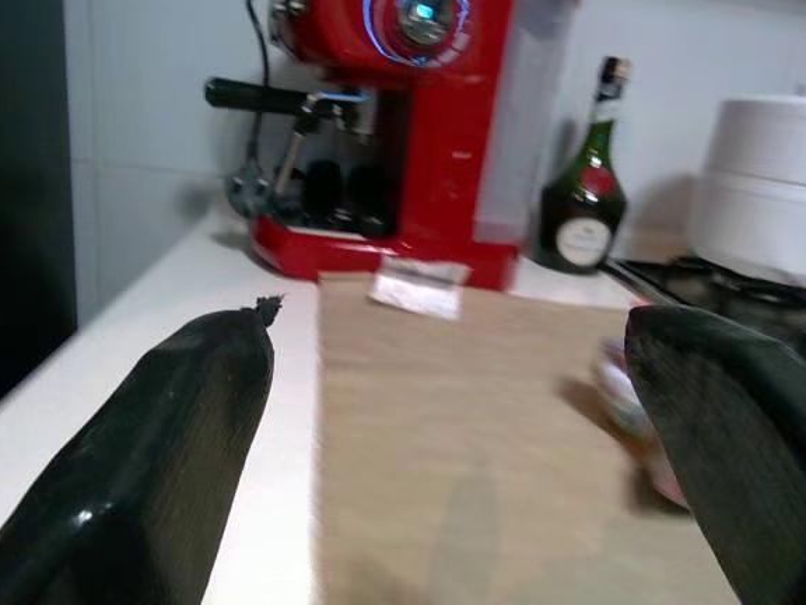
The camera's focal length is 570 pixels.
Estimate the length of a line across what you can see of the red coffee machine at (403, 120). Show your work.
Physical span ~ 30.7 cm
Edges: (213, 79), (539, 150)
Apparent span = sqrt((539 - 213)**2 + (150 - 79)**2) = 334 px
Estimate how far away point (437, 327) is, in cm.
42.8
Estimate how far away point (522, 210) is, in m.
0.520
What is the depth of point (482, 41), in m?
0.454
